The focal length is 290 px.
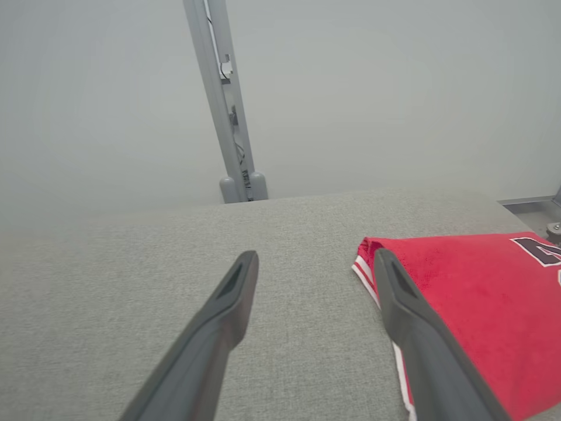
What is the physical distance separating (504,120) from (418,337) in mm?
907

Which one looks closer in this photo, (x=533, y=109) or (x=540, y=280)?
(x=540, y=280)

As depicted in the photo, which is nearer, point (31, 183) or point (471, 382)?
point (471, 382)

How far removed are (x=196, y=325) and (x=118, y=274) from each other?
0.930 ft

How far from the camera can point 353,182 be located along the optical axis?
0.805 metres

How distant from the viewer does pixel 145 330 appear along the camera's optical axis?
256 mm

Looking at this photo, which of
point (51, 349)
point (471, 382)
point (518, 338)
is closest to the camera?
point (471, 382)

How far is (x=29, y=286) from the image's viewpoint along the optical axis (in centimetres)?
31.5

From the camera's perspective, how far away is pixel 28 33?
1.837ft

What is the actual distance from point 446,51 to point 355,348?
2.244ft

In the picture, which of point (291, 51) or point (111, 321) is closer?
point (111, 321)

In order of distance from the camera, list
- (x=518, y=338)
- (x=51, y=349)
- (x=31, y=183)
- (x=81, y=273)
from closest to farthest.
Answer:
(x=518, y=338)
(x=51, y=349)
(x=81, y=273)
(x=31, y=183)

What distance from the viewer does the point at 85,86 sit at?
0.620 m

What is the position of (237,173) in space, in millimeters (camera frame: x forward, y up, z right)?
(768, 94, -109)

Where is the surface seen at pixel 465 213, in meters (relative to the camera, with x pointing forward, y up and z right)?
(0.366, -0.004, 0.249)

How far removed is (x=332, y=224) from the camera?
1.182ft

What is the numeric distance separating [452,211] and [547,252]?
0.409 ft

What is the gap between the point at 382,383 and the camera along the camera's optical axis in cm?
20.3

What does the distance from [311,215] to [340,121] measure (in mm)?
403

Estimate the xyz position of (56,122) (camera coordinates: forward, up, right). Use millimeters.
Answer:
(659, 189, -478)

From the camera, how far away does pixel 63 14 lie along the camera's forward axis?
21.53 inches

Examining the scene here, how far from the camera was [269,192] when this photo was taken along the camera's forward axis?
2.672ft

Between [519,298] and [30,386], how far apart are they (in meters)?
0.388
